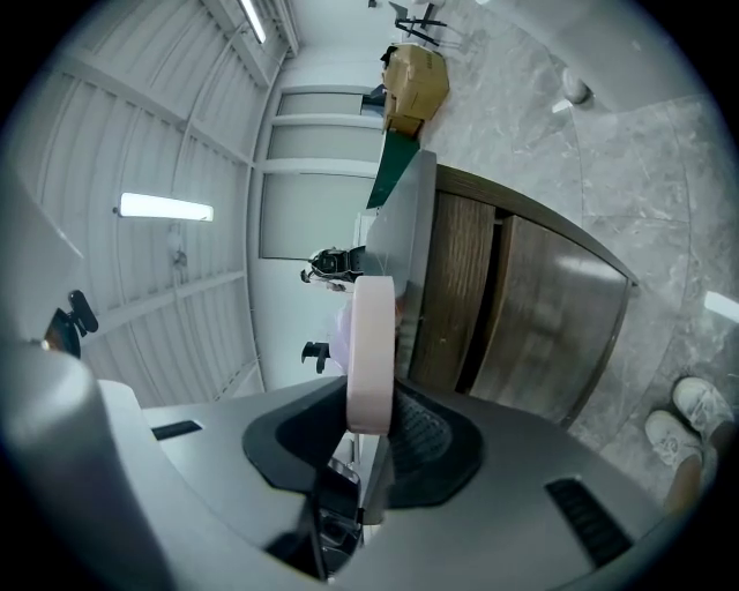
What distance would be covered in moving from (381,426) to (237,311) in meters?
3.762

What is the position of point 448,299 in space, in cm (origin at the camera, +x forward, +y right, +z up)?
(11.4, 5.4, -0.4)

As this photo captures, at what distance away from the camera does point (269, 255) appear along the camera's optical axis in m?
2.964

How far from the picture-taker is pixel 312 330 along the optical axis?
130.34 inches

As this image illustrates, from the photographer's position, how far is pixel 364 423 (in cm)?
8.3

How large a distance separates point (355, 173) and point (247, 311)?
126.97 inches

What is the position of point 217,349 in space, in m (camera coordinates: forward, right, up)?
(2.279, -2.530, -0.921)

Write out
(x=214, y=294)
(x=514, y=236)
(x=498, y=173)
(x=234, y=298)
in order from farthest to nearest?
(x=234, y=298) > (x=214, y=294) > (x=498, y=173) > (x=514, y=236)

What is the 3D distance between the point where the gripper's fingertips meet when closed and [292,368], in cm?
411.2

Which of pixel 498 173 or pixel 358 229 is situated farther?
pixel 358 229

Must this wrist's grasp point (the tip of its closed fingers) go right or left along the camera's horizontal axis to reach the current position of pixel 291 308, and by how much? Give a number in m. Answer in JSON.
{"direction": "left", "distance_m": 1.501}

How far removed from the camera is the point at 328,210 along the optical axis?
9.511ft

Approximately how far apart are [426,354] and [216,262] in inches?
127.83

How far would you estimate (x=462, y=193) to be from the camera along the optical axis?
3.83 inches

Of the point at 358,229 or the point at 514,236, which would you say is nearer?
the point at 514,236

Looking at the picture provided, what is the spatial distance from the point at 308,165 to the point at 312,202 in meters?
0.662

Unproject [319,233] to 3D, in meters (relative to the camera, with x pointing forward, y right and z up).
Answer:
(2.975, -0.911, 1.083)

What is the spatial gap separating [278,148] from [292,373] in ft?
15.085

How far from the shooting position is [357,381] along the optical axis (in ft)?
0.276

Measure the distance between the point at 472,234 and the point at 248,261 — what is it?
368.6 centimetres

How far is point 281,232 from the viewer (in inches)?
113.85

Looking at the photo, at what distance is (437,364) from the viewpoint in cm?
12.6

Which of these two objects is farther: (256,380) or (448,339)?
(256,380)

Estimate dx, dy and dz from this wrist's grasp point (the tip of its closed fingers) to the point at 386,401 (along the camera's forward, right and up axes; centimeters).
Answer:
(-2.3, 1.6, -0.4)

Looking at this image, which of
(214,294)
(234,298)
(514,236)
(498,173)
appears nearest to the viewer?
(514,236)

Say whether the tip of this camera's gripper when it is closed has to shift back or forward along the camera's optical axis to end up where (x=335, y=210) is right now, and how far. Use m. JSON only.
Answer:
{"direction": "forward", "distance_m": 2.806}

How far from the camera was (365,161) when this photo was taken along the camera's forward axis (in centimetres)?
266.7
